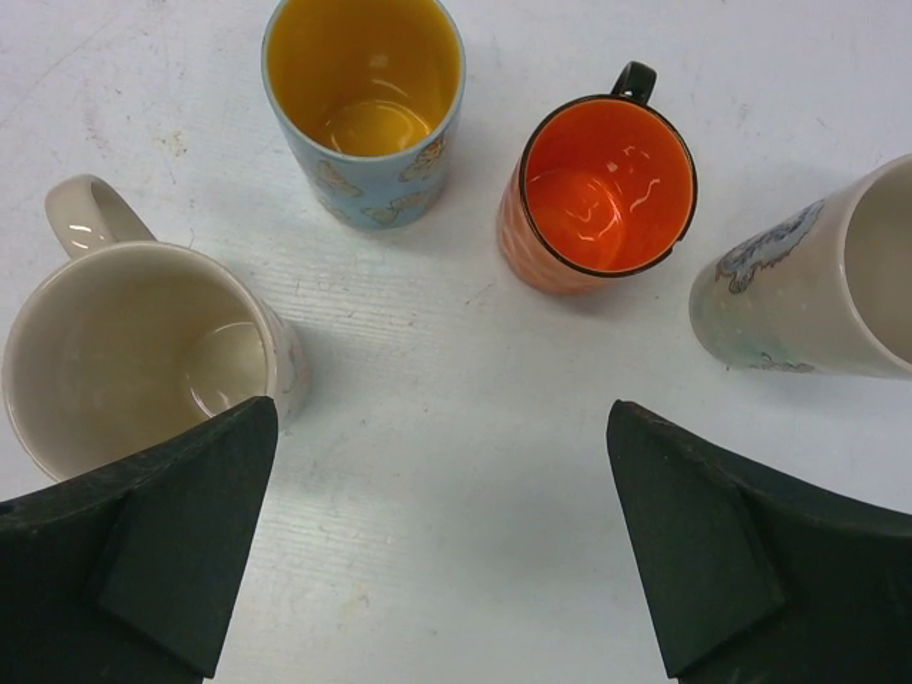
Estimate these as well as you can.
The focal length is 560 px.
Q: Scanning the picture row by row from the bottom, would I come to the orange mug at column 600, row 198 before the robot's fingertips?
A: No.
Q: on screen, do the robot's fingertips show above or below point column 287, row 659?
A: In the shot, the robot's fingertips are above point column 287, row 659.
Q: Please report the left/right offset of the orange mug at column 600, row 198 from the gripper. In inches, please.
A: 3.7 in to the right, more or less.
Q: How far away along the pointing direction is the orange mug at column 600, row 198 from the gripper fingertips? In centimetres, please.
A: About 20.5 cm along the axis.
